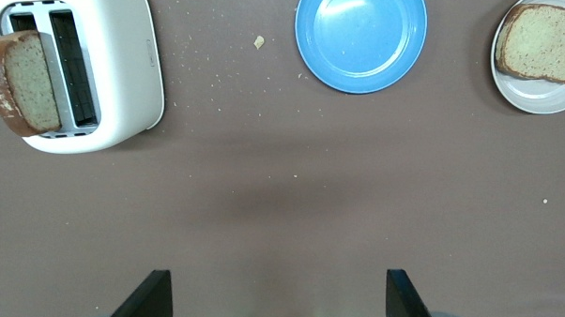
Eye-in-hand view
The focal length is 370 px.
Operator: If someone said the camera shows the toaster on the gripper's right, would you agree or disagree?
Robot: disagree
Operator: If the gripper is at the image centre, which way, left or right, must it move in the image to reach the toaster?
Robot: left
